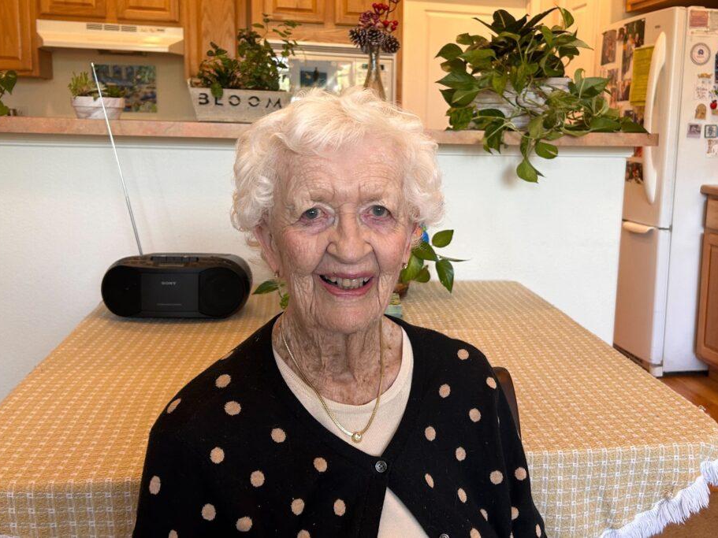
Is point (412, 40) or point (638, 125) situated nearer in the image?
point (638, 125)

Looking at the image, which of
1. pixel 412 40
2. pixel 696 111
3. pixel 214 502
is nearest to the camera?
pixel 214 502

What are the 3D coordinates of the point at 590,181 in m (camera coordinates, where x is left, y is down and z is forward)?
(-0.63, -0.24, 2.06)

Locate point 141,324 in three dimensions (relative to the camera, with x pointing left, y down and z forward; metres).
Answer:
(0.47, 0.12, 1.61)

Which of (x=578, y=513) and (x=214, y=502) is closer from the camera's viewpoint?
(x=214, y=502)

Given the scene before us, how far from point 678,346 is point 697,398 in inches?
12.9

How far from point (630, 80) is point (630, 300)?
103 cm

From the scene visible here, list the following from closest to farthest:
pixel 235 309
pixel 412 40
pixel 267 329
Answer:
pixel 267 329 < pixel 235 309 < pixel 412 40

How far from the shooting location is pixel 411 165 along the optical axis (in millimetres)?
952

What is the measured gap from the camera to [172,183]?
1927 millimetres

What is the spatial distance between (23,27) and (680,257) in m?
3.31

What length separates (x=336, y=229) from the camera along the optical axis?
91 centimetres

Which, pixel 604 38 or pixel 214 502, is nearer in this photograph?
pixel 214 502

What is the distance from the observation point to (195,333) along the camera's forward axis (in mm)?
1550

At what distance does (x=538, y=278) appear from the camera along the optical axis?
2.11 metres

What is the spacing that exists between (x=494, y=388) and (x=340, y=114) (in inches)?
16.3

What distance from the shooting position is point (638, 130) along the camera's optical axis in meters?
1.98

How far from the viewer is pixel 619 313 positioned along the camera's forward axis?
3.75m

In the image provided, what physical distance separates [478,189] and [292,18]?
209cm

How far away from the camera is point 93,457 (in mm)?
982

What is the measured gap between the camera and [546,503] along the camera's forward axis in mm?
1043

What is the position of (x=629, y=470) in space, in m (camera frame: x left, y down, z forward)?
(-0.37, 0.28, 1.03)

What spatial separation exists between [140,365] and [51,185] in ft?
2.52
